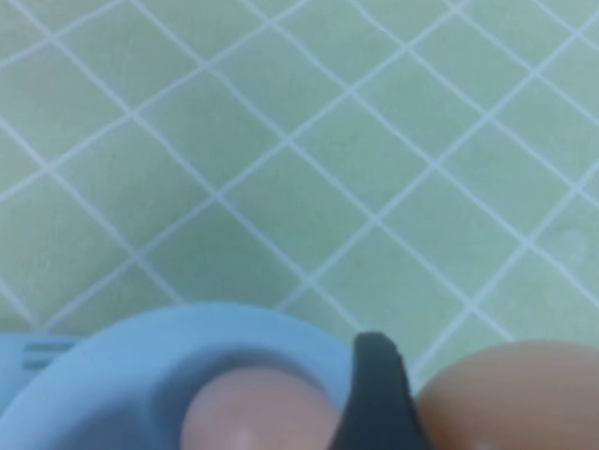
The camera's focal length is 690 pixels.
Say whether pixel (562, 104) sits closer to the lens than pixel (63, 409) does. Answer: No.
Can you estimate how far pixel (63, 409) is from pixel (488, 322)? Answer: The distance is about 16 cm.
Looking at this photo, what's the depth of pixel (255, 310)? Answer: Depth: 21 cm.
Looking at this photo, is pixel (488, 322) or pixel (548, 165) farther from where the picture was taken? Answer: Pixel (548, 165) is the farther one.
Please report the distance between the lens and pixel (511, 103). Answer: I'd say 33 cm.
